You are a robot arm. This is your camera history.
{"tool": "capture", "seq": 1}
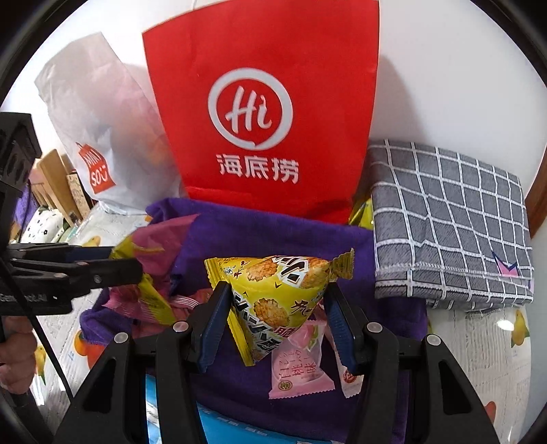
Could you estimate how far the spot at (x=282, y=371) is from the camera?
Roughly 14.8cm
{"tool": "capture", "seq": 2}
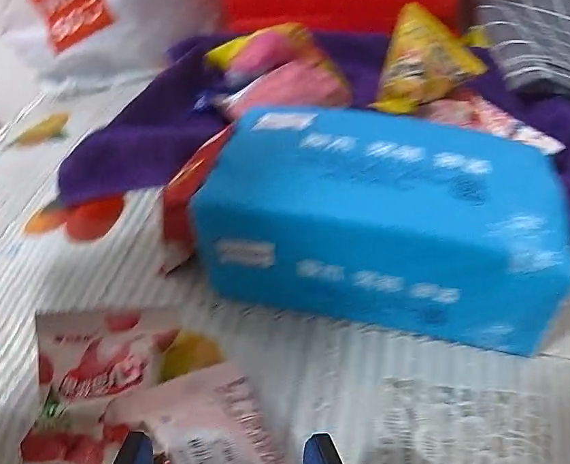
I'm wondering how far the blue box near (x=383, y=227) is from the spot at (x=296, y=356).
Roughly 6.7cm
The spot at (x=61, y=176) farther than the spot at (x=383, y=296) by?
Roughly 10.4cm
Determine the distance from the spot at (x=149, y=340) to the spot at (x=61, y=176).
Roughly 17.1cm
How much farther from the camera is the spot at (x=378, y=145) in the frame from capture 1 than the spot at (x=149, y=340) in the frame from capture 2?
9.9cm
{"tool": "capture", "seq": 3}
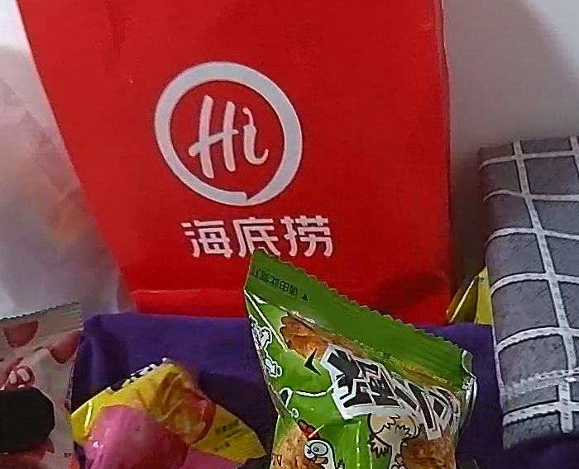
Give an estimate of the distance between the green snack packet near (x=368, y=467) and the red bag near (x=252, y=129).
Roughly 20.7cm
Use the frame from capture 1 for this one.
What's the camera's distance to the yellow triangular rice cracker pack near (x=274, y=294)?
Roughly 9.3cm
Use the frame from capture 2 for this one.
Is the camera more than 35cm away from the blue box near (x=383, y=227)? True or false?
False
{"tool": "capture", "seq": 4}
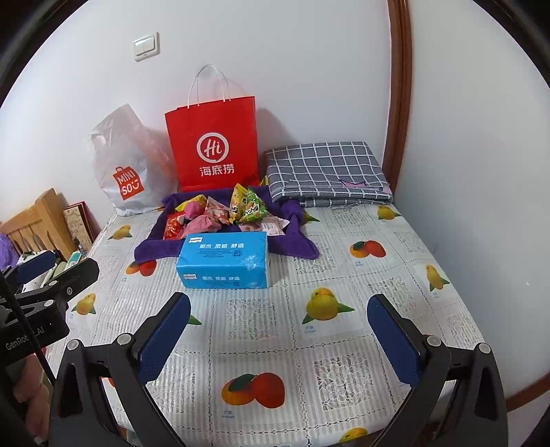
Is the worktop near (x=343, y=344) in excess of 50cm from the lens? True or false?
False
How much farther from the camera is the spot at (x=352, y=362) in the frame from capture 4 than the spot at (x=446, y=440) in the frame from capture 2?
10.7cm
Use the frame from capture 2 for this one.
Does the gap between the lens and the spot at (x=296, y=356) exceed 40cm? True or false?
False
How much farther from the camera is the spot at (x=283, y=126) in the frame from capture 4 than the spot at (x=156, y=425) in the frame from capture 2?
47.5cm
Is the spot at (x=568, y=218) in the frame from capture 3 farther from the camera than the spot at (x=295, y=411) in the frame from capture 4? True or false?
True
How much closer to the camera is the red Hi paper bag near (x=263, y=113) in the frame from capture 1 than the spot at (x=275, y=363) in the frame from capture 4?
8.5cm
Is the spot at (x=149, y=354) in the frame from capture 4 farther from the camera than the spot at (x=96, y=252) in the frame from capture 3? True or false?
False
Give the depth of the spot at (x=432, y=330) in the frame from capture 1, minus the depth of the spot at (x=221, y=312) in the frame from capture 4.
-15.1cm
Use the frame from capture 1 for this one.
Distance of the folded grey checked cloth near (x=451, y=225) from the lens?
Roughly 19.3cm
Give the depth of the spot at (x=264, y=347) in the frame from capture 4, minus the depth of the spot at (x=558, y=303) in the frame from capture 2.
13.6cm
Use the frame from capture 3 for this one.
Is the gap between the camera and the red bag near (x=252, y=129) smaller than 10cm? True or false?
False
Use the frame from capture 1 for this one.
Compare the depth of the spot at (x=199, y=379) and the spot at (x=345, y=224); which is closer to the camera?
The spot at (x=199, y=379)
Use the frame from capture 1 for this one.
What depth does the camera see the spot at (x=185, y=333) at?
Roughly 7.0cm
